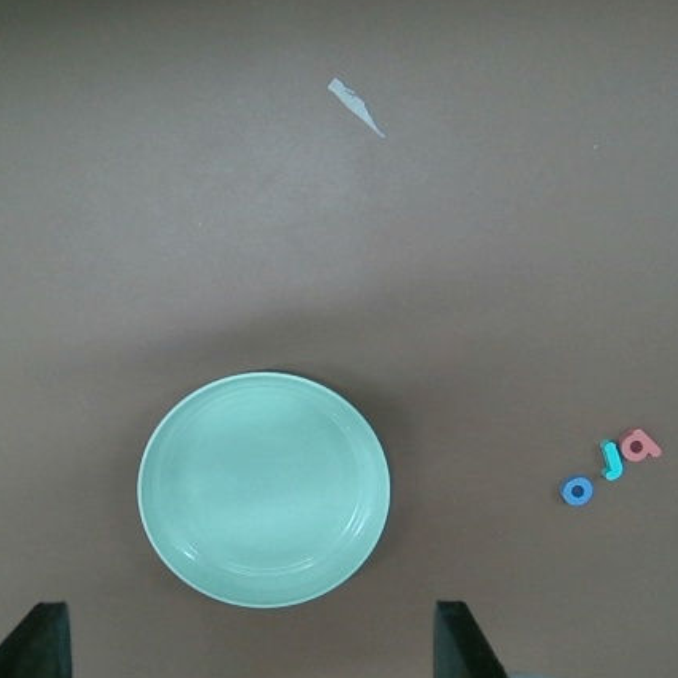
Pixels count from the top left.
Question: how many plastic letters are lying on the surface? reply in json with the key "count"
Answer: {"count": 3}

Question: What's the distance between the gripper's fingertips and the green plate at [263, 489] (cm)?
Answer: Roughly 34.6cm.

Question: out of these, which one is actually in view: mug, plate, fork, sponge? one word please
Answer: plate

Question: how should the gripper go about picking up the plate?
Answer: grip it by the raised rim and keep it level as you lift.

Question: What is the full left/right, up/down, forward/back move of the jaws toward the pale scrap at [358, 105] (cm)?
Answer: Right: 5.8cm, up: 24.0cm, forward: 31.1cm.

